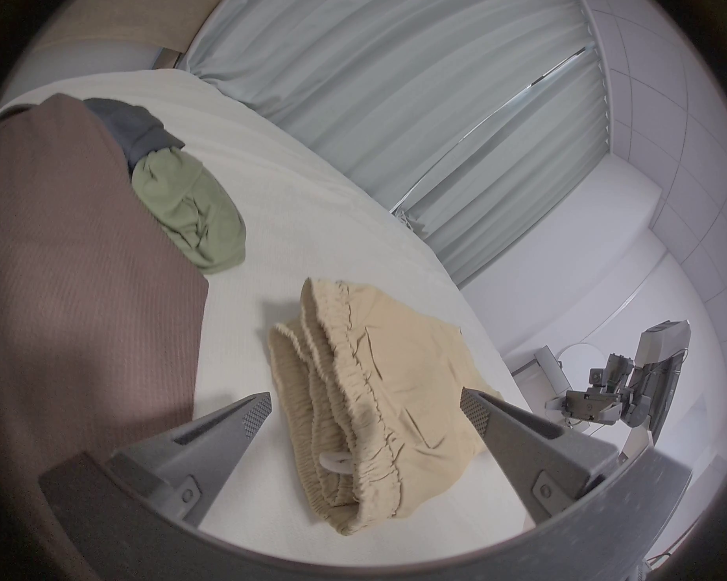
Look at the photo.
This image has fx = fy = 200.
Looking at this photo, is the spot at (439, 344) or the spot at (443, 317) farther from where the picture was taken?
the spot at (443, 317)
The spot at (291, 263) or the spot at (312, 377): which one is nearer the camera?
the spot at (312, 377)
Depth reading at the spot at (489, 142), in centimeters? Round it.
102cm
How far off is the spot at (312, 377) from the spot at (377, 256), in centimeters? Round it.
36cm
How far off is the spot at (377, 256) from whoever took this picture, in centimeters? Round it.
45cm
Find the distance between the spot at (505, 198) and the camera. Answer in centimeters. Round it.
141cm
